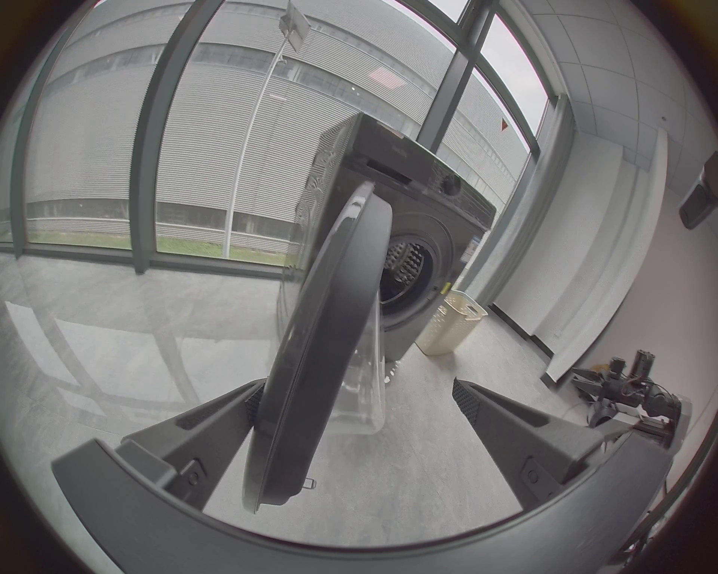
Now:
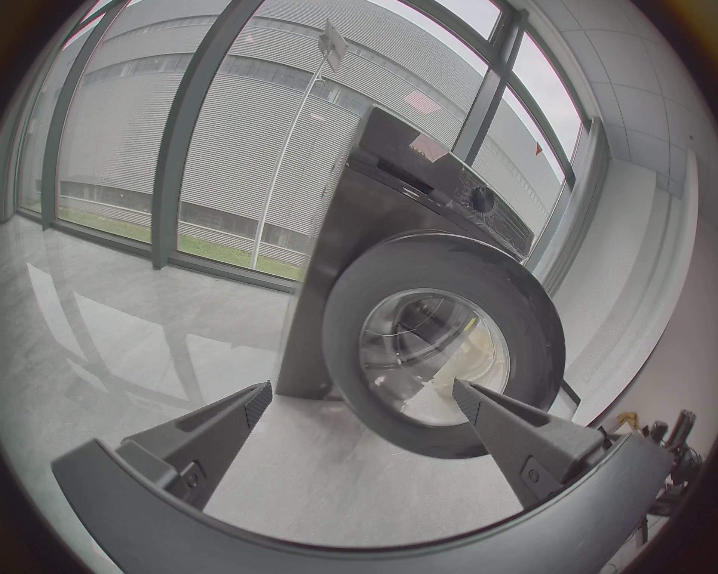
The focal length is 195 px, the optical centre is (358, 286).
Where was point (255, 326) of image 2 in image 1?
[250, 313]
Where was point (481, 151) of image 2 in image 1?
[451, 126]
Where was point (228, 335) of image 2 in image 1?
[226, 326]
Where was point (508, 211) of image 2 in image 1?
[473, 191]
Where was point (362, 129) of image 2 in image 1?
[353, 132]
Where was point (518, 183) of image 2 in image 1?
[483, 157]
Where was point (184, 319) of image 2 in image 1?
[180, 318]
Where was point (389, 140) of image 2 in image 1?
[374, 141]
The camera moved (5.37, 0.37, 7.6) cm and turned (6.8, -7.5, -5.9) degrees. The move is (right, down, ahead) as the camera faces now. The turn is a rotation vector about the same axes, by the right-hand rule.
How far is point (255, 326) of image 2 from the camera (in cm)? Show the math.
In image 1: (250, 313)
Lens distortion: too large to triangulate
Estimated depth ≈ 83.7 cm
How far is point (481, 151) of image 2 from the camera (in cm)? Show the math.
In image 1: (451, 126)
Lens distortion: too large to triangulate
Estimated depth ≈ 95.0 cm
